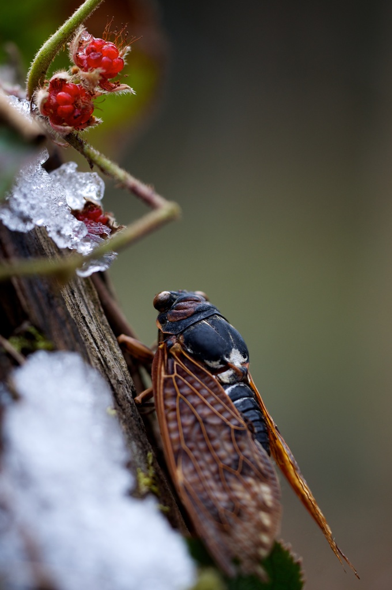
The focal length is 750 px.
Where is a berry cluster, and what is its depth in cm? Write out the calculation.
Position in the image: (81, 83)
Edges: (52, 127), (109, 41)
Apparent span = √((109 − 52)² + (127 − 41)²) = 103 px
Physical span ≈ 1.8 cm
Depth = focal length × physical span / apparent span = 750 × 1.8 / 103 = 13.1 cm
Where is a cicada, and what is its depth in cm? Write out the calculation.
Position in the image: (221, 434)
Edges: (171, 292), (263, 575)
Apparent span = √((263 − 171)² + (575 − 292)²) = 298 px
Physical span ≈ 5.4 cm
Depth = focal length × physical span / apparent span = 750 × 5.4 / 298 = 13.6 cm
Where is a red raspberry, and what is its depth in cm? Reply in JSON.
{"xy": [67, 104], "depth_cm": 13.0}
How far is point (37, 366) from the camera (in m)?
0.11
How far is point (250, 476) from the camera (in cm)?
12.9
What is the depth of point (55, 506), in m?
0.10
